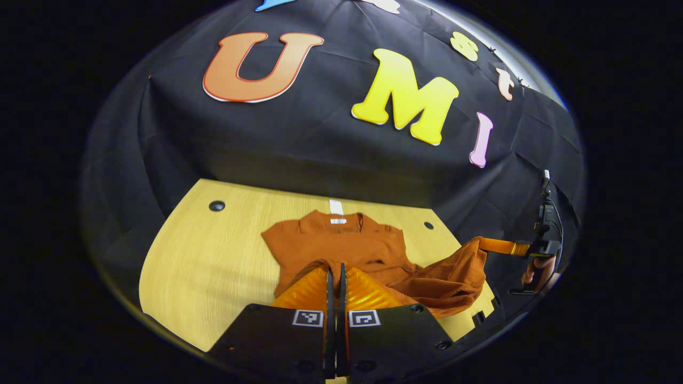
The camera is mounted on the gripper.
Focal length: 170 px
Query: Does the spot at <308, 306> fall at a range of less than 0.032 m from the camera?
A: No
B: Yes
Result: A
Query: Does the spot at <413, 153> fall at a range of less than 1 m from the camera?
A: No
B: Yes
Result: B
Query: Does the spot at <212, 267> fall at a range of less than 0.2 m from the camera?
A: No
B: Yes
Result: A
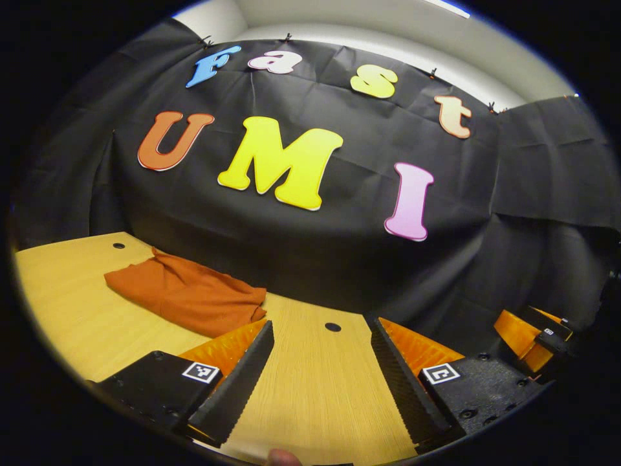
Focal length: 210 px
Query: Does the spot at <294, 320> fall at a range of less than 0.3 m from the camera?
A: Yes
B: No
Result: B
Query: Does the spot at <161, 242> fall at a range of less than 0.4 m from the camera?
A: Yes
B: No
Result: B
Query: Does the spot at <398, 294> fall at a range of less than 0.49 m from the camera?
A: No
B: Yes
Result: A
